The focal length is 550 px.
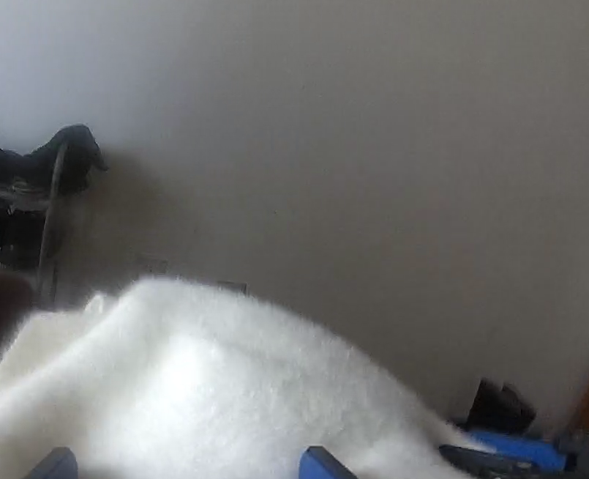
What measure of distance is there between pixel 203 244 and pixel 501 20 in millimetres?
1057

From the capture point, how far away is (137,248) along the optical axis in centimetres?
133.0

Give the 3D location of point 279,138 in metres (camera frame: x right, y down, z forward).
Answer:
(-0.031, -0.251, 1.340)

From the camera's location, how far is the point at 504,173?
4.863 ft

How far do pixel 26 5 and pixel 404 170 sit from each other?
1.053m

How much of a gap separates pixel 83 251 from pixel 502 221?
115.6cm

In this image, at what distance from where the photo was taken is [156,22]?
123.5cm

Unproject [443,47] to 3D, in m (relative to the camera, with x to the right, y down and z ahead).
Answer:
(0.412, -0.522, 1.377)

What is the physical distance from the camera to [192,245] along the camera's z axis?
135.3cm

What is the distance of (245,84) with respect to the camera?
4.265ft

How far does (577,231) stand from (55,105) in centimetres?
154.9

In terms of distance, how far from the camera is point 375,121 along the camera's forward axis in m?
1.377

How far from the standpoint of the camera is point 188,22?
1.248 m

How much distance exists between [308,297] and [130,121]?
0.641 metres

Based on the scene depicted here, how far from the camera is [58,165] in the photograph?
3.464ft

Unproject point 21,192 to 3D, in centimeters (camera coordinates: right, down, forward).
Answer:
(-56.7, -11.5, 104.8)

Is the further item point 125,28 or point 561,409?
point 561,409

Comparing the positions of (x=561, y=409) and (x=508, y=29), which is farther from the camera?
(x=561, y=409)

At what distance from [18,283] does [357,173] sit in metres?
0.885

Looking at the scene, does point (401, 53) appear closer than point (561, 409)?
Yes

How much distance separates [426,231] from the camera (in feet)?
4.808
